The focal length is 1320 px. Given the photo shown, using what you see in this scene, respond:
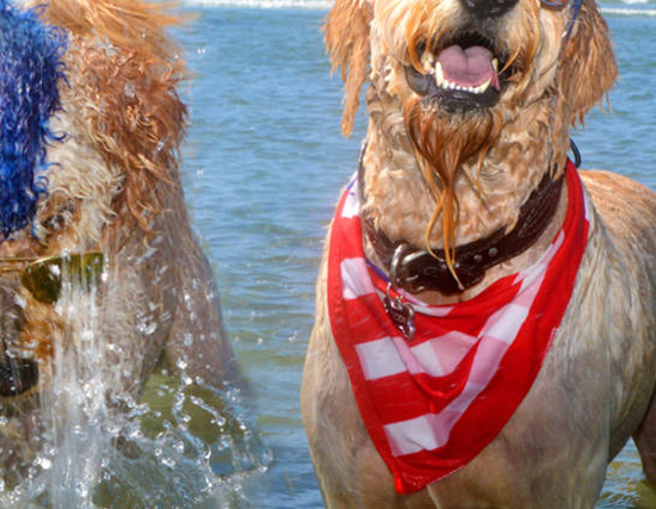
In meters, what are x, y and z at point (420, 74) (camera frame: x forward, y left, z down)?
(3.57, -0.25, -0.49)

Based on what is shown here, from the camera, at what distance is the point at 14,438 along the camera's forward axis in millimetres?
4525

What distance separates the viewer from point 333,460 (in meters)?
4.04

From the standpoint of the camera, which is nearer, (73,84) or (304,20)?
(73,84)

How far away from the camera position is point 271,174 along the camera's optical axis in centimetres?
1076

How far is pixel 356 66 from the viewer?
3892mm

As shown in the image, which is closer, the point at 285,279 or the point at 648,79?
the point at 285,279

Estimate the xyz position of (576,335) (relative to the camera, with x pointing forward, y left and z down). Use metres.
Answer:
(3.91, -0.73, 0.24)

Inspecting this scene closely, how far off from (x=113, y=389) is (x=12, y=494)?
19.5 inches

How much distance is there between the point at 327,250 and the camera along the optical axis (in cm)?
412

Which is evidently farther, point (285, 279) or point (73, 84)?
point (285, 279)

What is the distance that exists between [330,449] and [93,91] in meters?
1.34

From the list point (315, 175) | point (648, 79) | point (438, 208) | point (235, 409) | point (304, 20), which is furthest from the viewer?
point (304, 20)

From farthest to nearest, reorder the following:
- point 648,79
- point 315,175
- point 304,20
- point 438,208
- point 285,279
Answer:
point 304,20 → point 648,79 → point 315,175 → point 285,279 → point 438,208

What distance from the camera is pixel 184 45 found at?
16.8ft

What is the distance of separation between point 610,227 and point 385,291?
105cm

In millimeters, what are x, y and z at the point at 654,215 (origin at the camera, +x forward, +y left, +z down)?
(4850, -1183, -143)

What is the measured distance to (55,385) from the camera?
14.2ft

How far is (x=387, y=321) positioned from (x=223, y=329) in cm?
157

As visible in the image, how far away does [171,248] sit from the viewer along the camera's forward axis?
493cm

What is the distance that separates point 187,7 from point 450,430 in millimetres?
2526

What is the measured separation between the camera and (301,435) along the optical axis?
588 cm

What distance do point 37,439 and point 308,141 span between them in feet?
27.3
